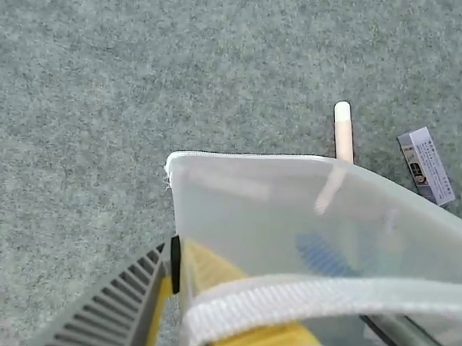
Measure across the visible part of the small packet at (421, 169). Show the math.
Actual size ≈ 2.4 cm
Opposite edges: (411, 174), (441, 162)
Size in the image = √((441 - 411)² + (174 - 162)²) = 32 px
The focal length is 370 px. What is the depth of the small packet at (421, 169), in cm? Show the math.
Distance = focal length · actual size / size in the image = 370 · 2.4 / 32 = 27.8 cm
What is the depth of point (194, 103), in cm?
27.2
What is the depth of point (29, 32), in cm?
27.5
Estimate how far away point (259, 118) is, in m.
0.279
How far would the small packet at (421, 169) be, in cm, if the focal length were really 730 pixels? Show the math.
Distance = focal length · actual size / size in the image = 730 · 2.4 / 32 = 54.8 cm
